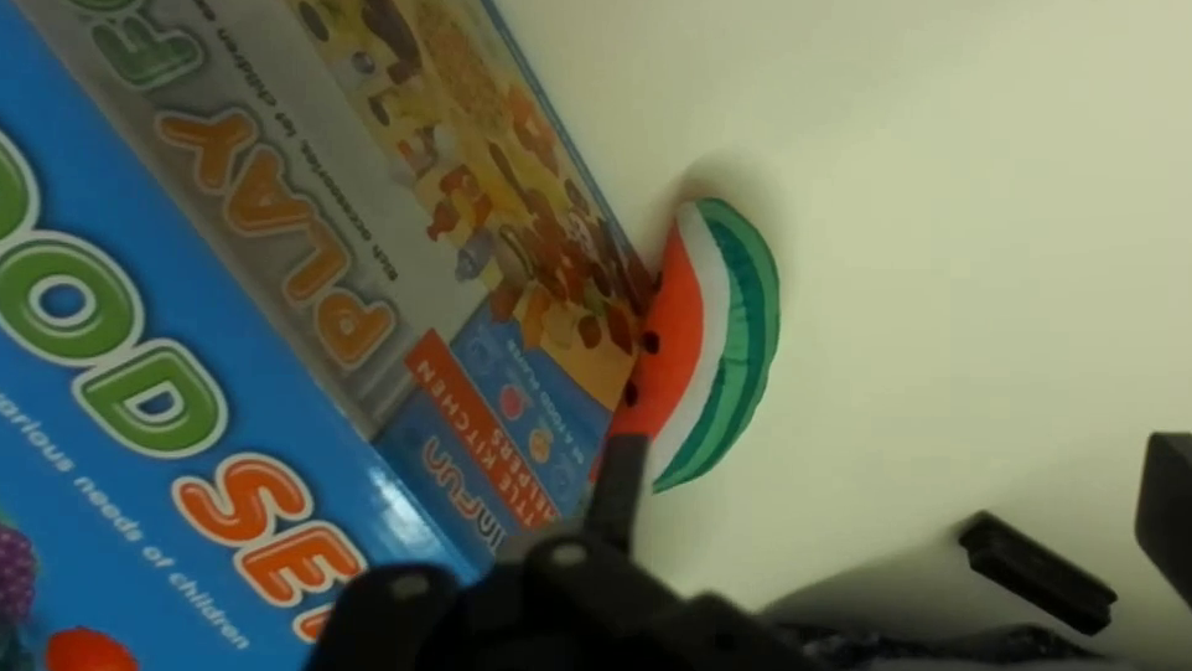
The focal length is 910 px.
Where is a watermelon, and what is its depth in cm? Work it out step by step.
Location: (726, 334)
Edges: (665, 491), (744, 217)
Span in the image = sqrt((744 - 665)**2 + (491 - 217)**2) = 285 px
Real span ~ 10.7 cm
Distance from the camera = focal length * real span / span in the image = 910 * 10.7 / 285 = 34.2 cm
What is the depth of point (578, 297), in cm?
29.5
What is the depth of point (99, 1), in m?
0.166
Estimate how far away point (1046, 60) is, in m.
0.282
